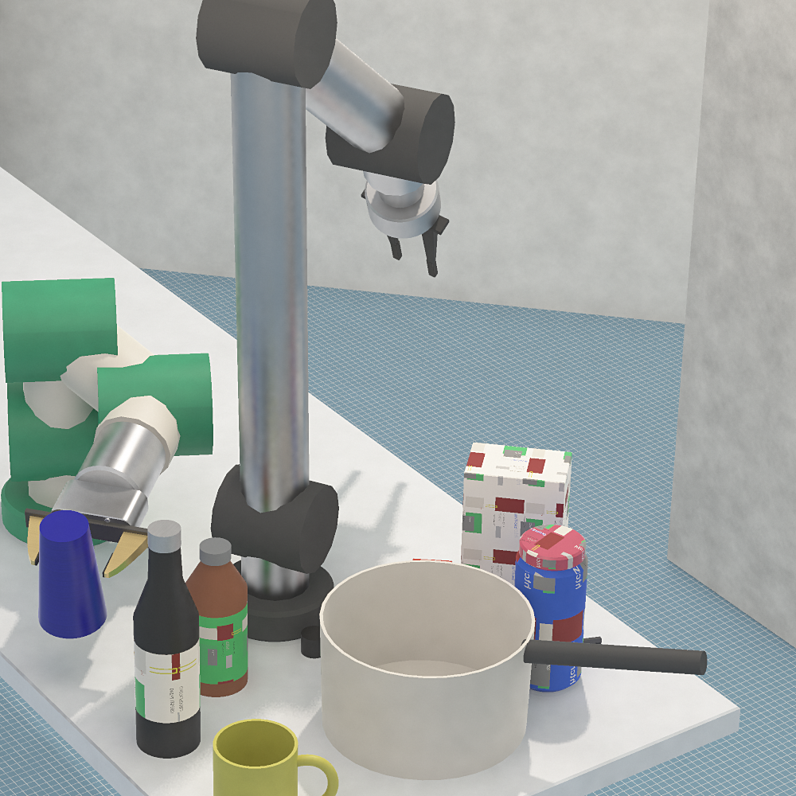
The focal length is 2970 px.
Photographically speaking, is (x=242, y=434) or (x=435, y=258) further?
(x=435, y=258)

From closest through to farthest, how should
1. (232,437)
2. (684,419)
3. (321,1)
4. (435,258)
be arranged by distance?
(321,1) < (435,258) < (232,437) < (684,419)

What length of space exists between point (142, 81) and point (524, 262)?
726 millimetres

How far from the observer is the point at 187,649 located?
2695mm

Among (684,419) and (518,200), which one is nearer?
(684,419)

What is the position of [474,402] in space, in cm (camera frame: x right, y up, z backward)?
(12.6, -0.7, -486.0)

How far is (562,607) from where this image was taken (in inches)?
110.21

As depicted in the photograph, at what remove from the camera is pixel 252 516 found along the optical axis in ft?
9.43

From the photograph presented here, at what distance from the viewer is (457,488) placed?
461.7 centimetres

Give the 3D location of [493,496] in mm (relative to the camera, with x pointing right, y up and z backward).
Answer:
(93, -96, -2887)

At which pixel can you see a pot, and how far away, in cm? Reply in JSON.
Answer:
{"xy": [443, 640], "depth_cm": 287.5}

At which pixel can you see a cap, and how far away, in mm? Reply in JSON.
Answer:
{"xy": [310, 641], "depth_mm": 2884}

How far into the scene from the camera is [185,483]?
10.438 feet

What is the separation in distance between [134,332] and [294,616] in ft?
2.24

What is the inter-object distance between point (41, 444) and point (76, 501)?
18.8 cm

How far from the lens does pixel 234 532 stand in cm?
288.4

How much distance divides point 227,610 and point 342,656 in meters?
0.15

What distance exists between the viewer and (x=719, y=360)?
4.21 metres

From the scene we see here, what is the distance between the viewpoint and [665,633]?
4.27m
